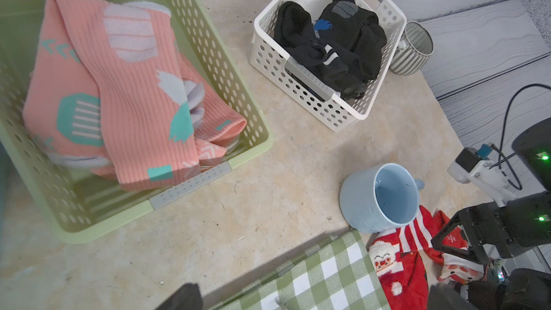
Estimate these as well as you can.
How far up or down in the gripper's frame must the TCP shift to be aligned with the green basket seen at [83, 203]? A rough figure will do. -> Move the gripper 7 cm down.
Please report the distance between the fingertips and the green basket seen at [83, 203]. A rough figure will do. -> The gap is 28 cm.
